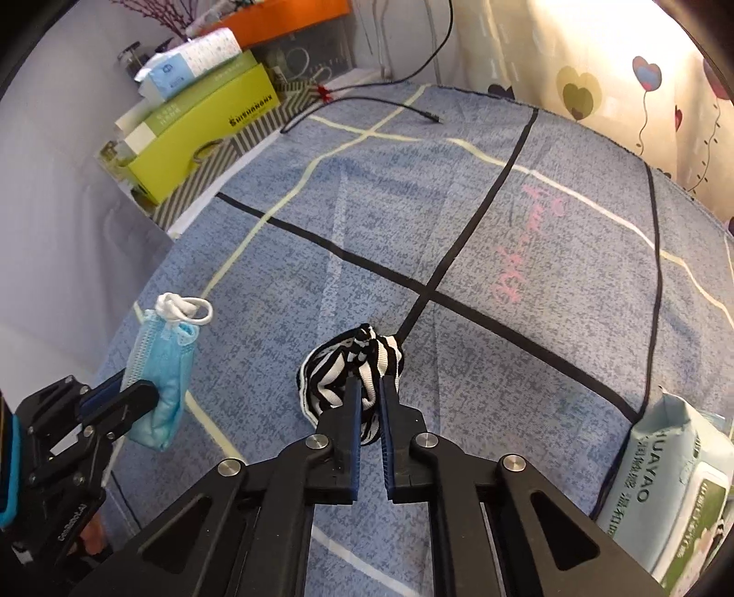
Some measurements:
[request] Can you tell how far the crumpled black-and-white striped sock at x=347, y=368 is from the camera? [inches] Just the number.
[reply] 5.6
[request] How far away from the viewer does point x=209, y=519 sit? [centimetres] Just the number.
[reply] 4.4
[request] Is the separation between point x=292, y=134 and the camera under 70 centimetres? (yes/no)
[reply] yes
